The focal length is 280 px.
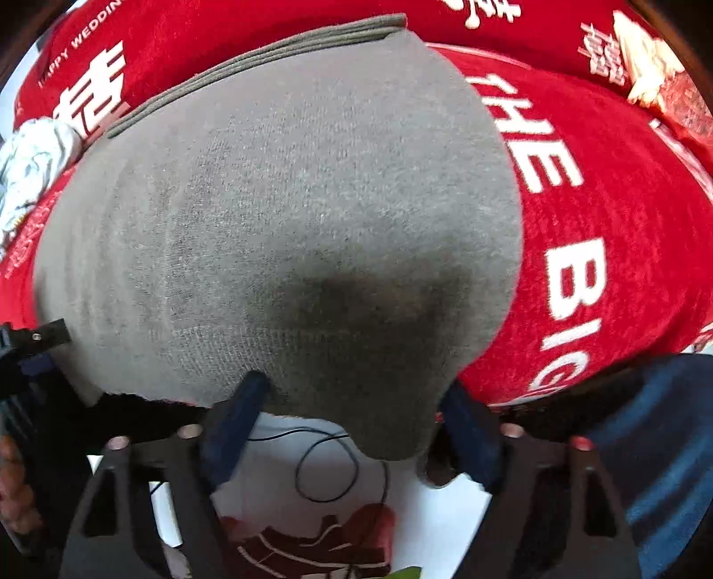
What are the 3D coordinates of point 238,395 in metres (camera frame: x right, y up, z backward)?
(-0.042, -0.034, -0.093)

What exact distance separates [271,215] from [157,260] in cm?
6.3

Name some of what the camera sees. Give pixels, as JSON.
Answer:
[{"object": "pale patterned garment", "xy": [31, 165]}, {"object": "red cloth", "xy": [602, 223]}]

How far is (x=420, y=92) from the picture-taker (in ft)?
0.312

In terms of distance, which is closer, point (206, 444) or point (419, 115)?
point (206, 444)

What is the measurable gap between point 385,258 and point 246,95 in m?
0.129

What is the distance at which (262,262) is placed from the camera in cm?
9.8

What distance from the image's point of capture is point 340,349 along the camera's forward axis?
97 millimetres

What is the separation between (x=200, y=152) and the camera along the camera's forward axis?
11.0cm

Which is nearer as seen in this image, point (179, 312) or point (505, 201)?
point (505, 201)

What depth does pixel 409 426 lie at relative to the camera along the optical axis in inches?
3.95

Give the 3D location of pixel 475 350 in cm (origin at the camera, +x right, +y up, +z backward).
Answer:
(4.6, -1.7, -9.2)

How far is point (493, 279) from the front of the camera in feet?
0.286

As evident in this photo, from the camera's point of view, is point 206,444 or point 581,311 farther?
point 581,311

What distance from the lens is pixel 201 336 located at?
0.346ft

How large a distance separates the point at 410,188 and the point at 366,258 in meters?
0.030

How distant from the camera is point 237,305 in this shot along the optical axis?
0.101m

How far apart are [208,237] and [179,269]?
20 millimetres
